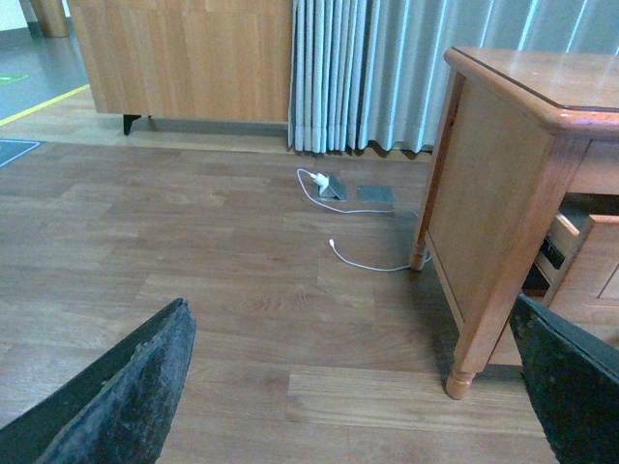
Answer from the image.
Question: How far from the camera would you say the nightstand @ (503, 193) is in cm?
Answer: 50.4 centimetres

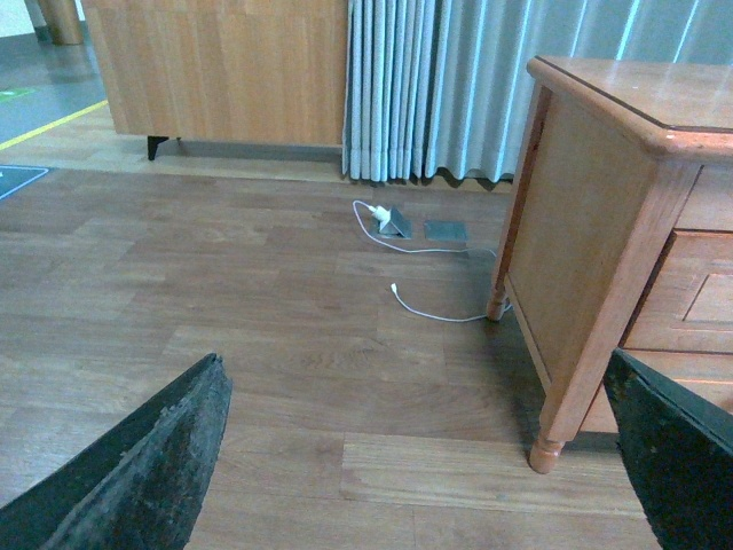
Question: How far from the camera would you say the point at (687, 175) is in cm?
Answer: 39.8 centimetres

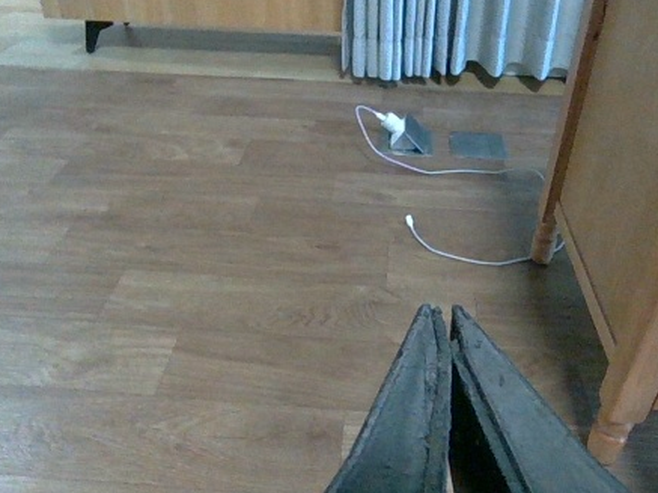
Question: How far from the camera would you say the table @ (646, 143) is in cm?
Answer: 54.6 centimetres

